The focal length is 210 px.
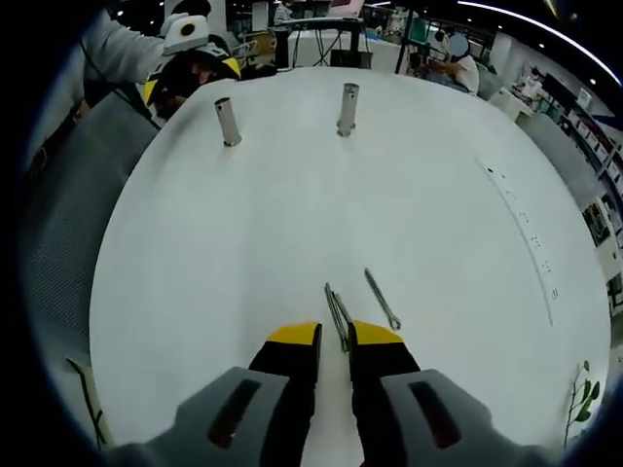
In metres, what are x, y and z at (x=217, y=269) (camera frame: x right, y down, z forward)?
(-0.086, 0.028, 0.149)

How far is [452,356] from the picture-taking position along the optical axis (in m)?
0.118

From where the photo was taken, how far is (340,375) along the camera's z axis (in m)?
0.115

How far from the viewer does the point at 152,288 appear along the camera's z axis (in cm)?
13.3

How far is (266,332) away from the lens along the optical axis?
0.128 metres

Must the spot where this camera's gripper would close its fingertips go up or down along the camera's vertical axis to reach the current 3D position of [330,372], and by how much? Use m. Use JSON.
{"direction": "down", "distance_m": 0.030}

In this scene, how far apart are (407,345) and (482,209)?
189 mm

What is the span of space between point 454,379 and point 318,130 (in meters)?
0.311

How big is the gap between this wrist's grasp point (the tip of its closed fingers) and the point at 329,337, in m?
0.009

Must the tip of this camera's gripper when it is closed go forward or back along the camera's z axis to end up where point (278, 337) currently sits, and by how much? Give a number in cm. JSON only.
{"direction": "back", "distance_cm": 3.2}

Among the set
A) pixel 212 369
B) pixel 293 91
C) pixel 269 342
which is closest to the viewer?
pixel 269 342

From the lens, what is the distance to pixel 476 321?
0.432 ft

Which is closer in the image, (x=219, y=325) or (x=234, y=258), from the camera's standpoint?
(x=219, y=325)

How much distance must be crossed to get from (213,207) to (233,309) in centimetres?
10.2

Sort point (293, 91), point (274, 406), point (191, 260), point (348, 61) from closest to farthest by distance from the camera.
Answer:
point (274, 406), point (191, 260), point (293, 91), point (348, 61)

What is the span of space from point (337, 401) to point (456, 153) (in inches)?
13.48

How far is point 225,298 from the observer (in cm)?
13.8

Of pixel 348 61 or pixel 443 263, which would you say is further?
pixel 348 61

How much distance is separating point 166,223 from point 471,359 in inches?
12.35

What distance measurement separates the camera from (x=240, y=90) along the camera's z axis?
1.141ft

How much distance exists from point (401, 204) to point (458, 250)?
7.3 centimetres

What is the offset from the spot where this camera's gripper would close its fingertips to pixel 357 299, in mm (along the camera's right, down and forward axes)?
(20, -15, 18)

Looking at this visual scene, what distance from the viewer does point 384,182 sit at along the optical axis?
8.07 inches

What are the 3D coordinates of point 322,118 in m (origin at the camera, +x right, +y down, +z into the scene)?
(-0.002, -0.173, 0.271)

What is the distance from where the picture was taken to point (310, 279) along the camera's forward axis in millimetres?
149

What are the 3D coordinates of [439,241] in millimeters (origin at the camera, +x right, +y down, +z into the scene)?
(107, 7, 171)

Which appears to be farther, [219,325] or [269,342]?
[219,325]
